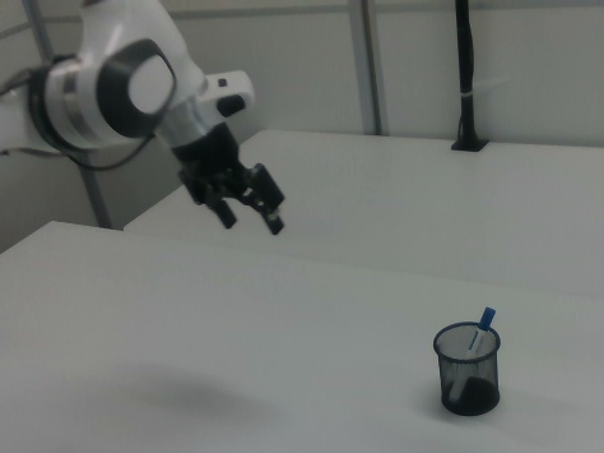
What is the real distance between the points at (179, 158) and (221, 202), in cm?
12.1
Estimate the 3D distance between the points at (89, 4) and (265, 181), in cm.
27.8
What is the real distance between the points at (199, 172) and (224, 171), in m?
0.033
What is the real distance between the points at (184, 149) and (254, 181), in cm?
9.1
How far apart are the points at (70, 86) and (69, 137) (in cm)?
5.8
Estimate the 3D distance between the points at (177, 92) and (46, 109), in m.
0.144
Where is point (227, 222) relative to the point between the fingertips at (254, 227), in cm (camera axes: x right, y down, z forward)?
-4.0, -0.9, 1.8
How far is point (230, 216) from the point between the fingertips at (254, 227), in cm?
4.5
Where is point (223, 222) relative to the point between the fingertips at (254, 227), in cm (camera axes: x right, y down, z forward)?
-4.4, -0.8, 1.3
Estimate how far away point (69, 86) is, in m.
0.789
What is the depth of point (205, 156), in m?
0.936
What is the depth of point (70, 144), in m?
0.838
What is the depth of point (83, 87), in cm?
78.0
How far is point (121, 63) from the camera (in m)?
0.785
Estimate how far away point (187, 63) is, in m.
0.884
